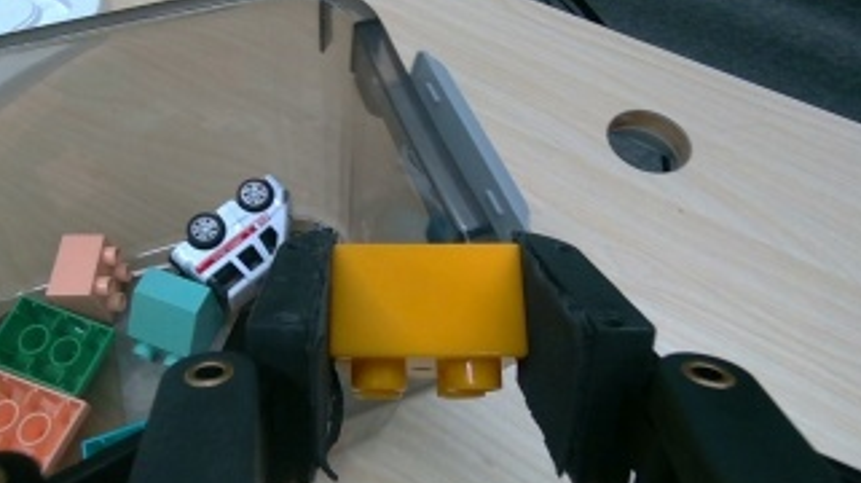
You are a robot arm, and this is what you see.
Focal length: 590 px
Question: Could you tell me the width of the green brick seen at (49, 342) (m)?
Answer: 0.032 m.

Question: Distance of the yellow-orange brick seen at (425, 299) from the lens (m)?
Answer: 0.095 m.

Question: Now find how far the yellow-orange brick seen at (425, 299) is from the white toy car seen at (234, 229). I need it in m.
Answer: 0.181 m.

